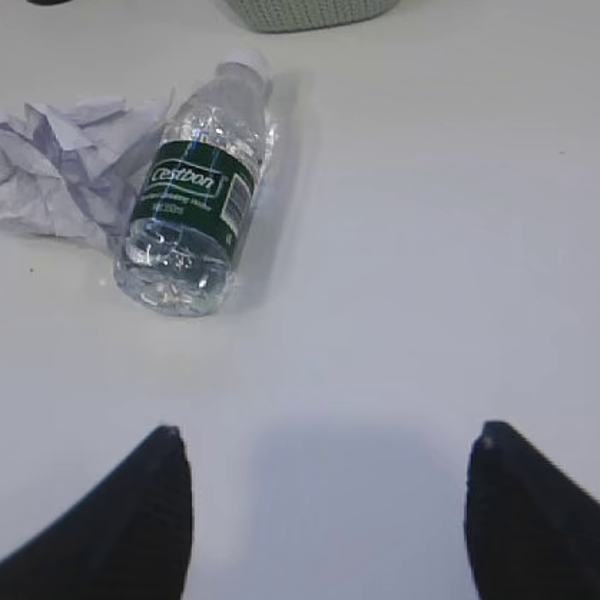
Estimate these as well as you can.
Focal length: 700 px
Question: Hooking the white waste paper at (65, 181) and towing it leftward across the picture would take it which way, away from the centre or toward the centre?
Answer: away from the centre

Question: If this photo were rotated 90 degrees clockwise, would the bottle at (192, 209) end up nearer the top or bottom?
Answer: top

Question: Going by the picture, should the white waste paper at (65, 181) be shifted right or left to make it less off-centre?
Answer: right

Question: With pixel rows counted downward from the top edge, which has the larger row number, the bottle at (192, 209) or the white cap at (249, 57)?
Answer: the bottle

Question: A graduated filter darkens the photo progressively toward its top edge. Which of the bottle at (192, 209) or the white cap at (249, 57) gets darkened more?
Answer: the white cap

